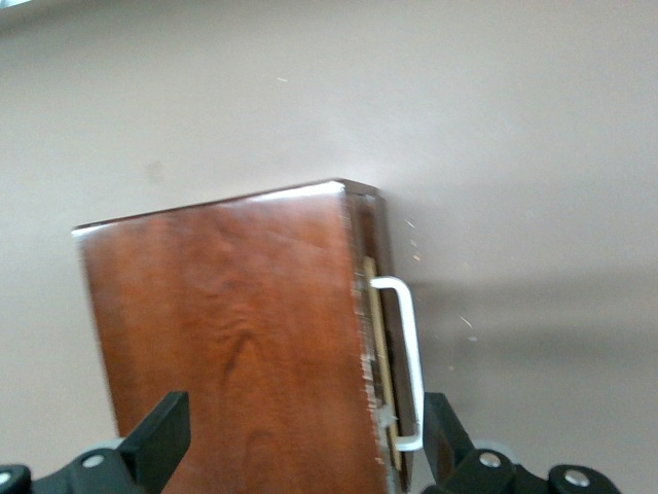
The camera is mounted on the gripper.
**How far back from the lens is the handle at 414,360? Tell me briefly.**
The handle at 414,360 sits 14.2 in from the camera.

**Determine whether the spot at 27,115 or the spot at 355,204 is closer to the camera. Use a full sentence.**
Weighing the spot at 27,115 against the spot at 355,204 for camera distance, the nearer is the spot at 355,204.

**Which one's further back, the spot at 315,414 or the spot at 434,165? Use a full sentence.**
Seen from the camera, of the spot at 315,414 and the spot at 434,165 the further one is the spot at 434,165.

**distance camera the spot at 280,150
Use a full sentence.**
The spot at 280,150 has a depth from the camera of 20.9 in.

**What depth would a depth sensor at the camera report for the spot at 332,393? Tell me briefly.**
The camera depth at the spot at 332,393 is 12.9 in.

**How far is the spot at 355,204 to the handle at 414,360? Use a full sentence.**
Taking depth into account, the spot at 355,204 and the handle at 414,360 are 6.0 in apart.

